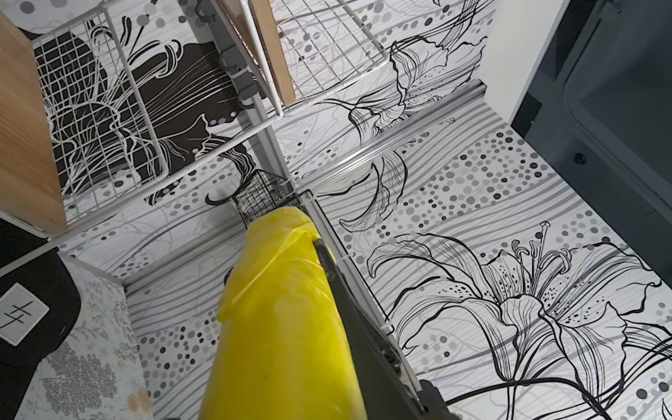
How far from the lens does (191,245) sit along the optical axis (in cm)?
81.6

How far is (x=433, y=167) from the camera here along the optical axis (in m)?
0.853

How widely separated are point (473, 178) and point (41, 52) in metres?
0.777

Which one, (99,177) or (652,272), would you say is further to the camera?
(652,272)

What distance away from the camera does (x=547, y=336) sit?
0.681 m

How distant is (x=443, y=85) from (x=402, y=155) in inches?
6.74

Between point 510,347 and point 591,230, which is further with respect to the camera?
point 591,230

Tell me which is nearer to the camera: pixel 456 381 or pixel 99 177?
pixel 99 177

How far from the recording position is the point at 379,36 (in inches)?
26.00

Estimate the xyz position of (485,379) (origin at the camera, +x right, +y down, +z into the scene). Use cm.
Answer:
(25.8, 27.9, 66.2)

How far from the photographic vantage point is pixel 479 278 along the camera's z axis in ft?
2.419

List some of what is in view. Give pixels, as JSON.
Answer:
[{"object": "roll", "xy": [284, 402]}]

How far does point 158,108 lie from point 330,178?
1.353 feet

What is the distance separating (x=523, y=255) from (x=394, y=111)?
381 millimetres

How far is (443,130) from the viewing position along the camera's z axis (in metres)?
0.893

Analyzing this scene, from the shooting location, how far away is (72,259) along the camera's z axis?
637 mm

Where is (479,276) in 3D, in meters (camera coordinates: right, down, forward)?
(0.275, 0.121, 0.739)

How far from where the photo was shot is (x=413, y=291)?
73.9 cm
